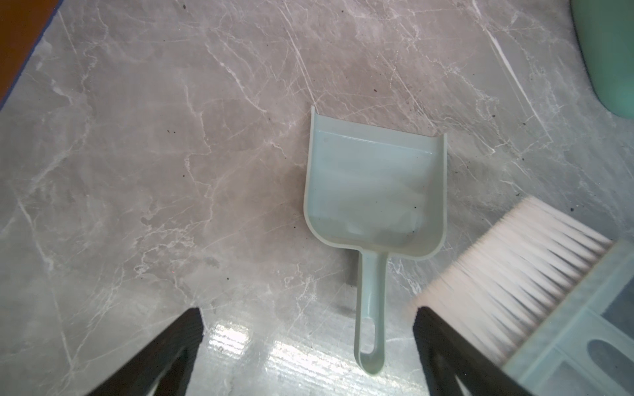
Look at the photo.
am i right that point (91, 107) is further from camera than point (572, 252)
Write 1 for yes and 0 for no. 1
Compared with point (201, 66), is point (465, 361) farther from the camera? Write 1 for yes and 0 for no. 0
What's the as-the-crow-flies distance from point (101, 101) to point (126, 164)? around 59 mm
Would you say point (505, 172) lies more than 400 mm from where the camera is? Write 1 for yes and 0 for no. 0
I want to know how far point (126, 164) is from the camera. around 191 mm
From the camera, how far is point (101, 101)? around 196 mm
